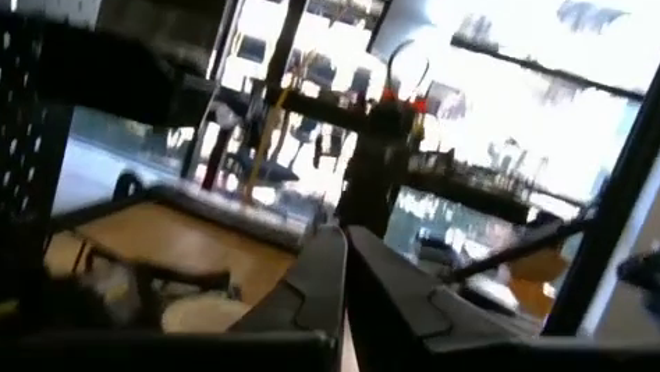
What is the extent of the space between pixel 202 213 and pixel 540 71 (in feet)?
9.886

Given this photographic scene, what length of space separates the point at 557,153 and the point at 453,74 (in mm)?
917

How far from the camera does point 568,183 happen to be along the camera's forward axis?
131.45 inches

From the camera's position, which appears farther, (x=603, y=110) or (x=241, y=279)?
(x=603, y=110)

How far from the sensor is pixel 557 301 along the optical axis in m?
0.848

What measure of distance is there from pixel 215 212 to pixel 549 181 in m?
3.057

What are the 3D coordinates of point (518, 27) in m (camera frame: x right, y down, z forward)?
(1.285, -1.089, 3.152)

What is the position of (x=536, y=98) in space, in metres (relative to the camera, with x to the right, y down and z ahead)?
(1.436, -0.616, 3.251)

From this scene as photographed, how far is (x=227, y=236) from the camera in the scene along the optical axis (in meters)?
0.787

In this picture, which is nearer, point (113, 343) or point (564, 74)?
point (113, 343)

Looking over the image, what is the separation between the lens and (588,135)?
325.8 centimetres

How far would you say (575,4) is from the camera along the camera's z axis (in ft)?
10.090

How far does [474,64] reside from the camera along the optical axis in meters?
3.279

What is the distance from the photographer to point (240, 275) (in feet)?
2.115

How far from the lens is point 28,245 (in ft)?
1.222

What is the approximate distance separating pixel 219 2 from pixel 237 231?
2.958 meters

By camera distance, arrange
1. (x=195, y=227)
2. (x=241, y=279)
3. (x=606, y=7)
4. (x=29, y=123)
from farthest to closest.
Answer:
(x=606, y=7) → (x=195, y=227) → (x=241, y=279) → (x=29, y=123)

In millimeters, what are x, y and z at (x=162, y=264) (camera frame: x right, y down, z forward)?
(-226, 105, 591)

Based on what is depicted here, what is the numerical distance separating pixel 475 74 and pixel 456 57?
18.3cm

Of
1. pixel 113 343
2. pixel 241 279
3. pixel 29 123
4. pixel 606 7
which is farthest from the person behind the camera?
pixel 606 7

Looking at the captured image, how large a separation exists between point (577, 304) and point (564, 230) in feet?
0.420

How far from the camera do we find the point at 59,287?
279 millimetres

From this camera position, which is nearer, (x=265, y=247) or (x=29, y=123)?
(x=29, y=123)
